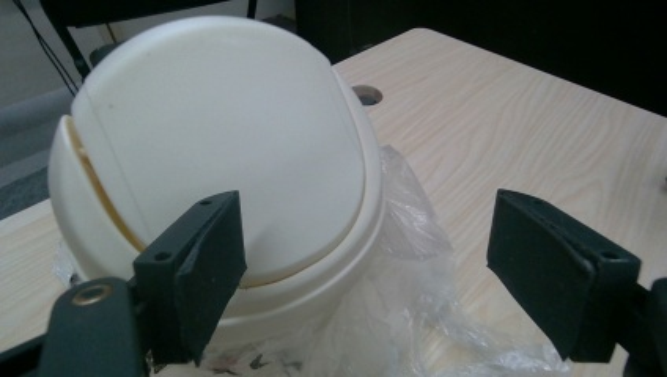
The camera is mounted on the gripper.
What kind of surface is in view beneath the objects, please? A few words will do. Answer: A light wood-grain tabletop.
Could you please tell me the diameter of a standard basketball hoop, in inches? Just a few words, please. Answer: 18 inches
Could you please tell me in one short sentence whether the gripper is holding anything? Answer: The gripper's jaws are open and it isn't holding anything.
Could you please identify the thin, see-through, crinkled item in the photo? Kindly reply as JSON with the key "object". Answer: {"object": "plastic bag"}
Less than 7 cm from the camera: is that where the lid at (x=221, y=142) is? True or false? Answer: false
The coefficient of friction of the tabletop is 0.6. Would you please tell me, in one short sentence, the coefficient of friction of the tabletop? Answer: The tabletop's coefficient of friction is 0.6.
